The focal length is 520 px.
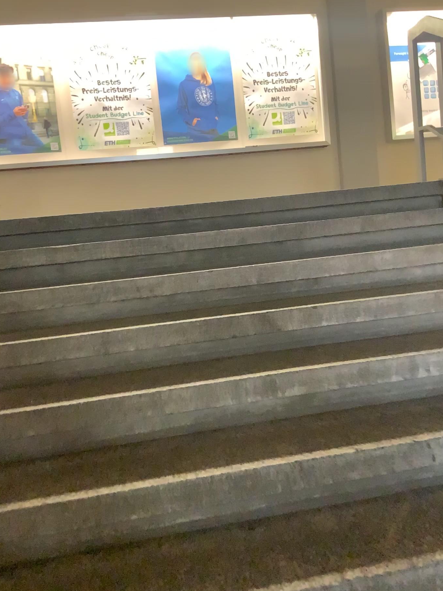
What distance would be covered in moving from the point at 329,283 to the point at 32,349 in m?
1.24

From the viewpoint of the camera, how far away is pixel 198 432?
1.66m

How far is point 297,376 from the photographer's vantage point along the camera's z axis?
1712 mm

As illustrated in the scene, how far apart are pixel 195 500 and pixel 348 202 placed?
1887 millimetres

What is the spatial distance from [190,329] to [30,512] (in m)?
0.83

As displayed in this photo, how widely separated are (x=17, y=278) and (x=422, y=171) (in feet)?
7.55

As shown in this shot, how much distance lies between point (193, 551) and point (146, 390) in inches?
19.9

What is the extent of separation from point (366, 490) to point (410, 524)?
16cm

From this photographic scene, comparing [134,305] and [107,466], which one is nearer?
[107,466]

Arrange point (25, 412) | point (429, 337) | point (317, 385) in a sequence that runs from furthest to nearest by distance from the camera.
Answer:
point (429, 337) > point (317, 385) > point (25, 412)

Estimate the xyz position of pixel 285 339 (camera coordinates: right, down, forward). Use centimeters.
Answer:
(25, 17, 199)

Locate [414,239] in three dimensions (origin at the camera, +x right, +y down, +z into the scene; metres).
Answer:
(0.96, -0.28, 2.56)

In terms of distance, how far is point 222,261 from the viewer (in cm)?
241

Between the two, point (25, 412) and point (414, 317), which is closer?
point (25, 412)

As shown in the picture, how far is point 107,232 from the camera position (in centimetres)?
264

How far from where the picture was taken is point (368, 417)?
5.43 feet

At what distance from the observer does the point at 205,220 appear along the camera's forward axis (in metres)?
2.71

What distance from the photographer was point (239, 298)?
2203 mm

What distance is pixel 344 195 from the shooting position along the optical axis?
282cm

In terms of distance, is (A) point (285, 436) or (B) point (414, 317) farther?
(B) point (414, 317)

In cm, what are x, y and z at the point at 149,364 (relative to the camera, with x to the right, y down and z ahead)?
(-26, 25, 191)

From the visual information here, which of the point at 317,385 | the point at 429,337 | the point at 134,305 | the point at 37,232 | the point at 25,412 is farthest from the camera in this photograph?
the point at 37,232

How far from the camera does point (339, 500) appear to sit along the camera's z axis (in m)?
1.47
